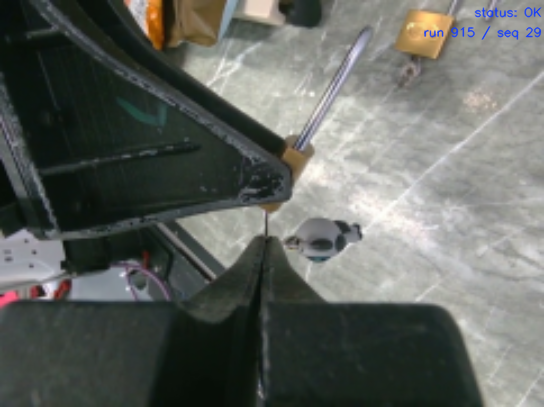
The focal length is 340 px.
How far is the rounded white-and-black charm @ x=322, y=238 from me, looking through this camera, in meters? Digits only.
0.185

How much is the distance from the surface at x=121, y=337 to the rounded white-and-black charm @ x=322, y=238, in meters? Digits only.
0.158

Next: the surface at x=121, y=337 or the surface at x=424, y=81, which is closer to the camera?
surface at x=121, y=337

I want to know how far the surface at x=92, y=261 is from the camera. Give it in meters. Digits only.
0.502

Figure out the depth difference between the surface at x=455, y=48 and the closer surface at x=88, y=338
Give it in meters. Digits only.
0.225

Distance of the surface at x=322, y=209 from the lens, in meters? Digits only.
0.351

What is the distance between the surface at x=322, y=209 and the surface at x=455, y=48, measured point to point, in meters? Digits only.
0.183

